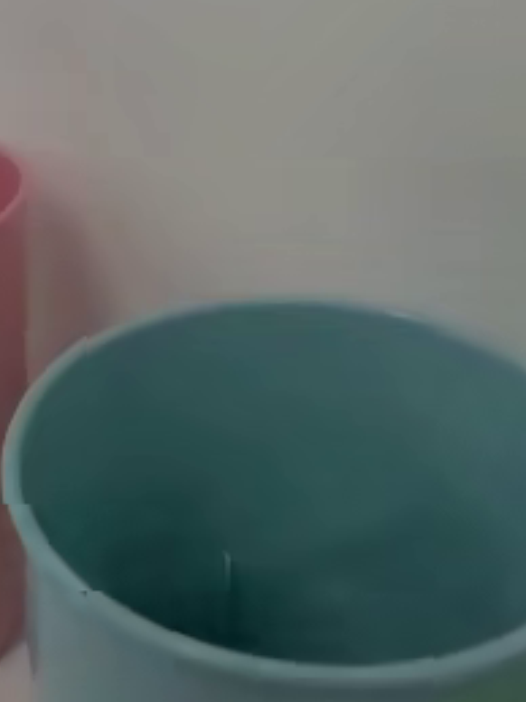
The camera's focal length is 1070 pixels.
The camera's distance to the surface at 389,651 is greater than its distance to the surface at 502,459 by 62mm.
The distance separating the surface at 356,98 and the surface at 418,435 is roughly 117mm.
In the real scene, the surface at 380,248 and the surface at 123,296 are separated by 158mm, point to point.
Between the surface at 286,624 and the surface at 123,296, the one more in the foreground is the surface at 286,624.
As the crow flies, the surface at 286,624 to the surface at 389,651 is 39mm.
